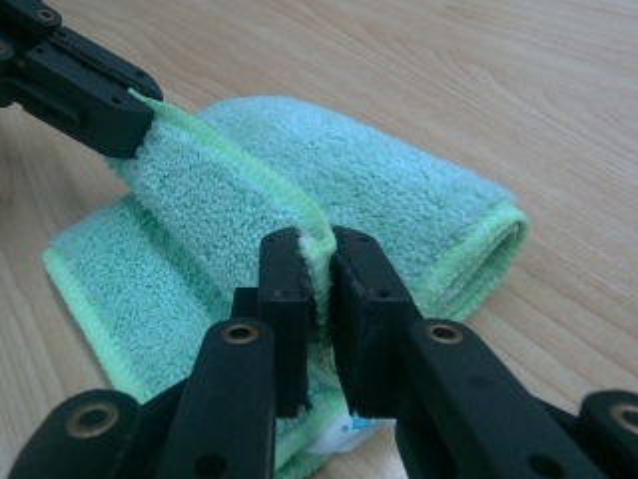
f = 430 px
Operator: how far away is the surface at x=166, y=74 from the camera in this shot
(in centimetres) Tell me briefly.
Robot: Roughly 26.4 centimeters from the viewpoint.
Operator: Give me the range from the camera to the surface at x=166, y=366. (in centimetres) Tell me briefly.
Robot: About 11.4 centimeters.
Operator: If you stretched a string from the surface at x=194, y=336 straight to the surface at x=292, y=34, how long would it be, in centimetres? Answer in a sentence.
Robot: I'd say 23.3 centimeters.
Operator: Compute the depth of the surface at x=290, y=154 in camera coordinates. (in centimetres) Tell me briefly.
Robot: 15.6 centimeters.
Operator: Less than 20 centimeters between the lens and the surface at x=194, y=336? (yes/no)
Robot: Yes
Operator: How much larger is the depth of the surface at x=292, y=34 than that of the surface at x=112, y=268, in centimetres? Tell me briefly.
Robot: By about 13.6 centimeters.
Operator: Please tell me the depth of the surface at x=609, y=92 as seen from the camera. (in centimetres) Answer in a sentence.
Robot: The camera is 22.0 centimeters from the surface at x=609, y=92.
